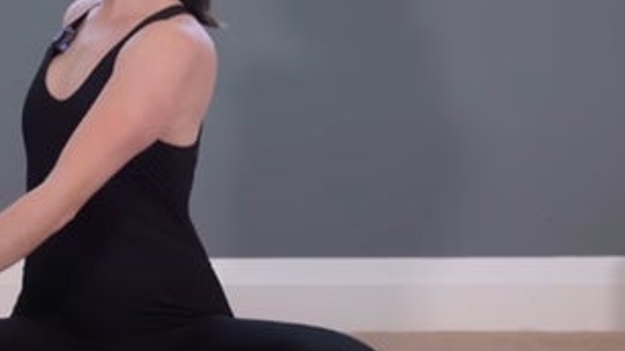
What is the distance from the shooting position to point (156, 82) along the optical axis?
262 cm

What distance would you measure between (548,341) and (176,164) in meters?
1.22

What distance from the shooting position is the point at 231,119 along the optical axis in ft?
12.5

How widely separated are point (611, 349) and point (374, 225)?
501 mm

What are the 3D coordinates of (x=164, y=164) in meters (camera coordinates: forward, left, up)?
(2.71, 0.20, 0.01)

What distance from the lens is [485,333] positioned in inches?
150

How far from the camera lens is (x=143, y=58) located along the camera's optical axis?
263 centimetres

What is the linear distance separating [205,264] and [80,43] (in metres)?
0.35

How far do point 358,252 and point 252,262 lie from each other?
202 mm

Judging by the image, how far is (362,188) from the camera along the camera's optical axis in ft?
12.6

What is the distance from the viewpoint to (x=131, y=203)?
2709 millimetres

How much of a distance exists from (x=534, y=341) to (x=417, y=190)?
0.36 meters

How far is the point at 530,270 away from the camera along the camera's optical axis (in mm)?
3866

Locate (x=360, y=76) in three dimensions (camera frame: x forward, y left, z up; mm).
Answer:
(3827, -90, 187)

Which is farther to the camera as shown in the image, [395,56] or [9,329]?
[395,56]

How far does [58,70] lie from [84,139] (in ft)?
0.85

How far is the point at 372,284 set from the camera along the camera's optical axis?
3.83 m

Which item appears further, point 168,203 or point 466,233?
point 466,233

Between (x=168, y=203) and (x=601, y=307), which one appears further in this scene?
(x=601, y=307)

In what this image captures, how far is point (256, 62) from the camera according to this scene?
3.80 metres

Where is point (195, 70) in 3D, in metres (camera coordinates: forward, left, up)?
(2.68, 0.16, 0.14)
